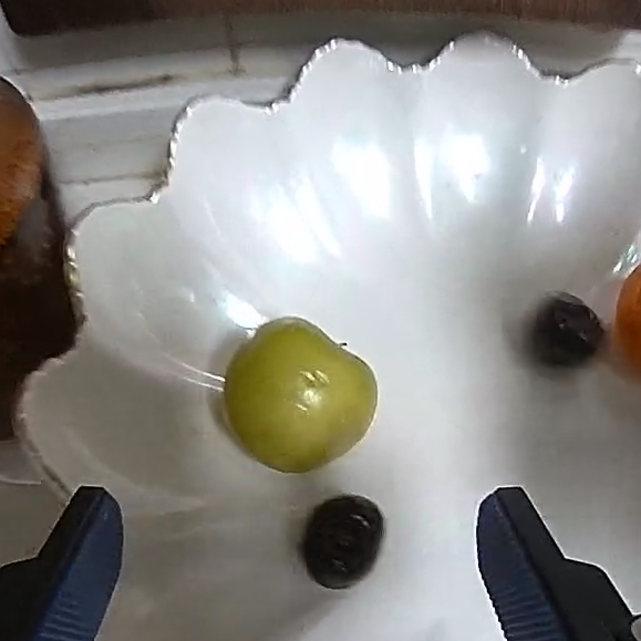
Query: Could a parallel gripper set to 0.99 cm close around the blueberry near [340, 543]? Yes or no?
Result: no
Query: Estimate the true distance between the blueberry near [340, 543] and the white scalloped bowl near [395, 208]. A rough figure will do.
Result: 14 cm
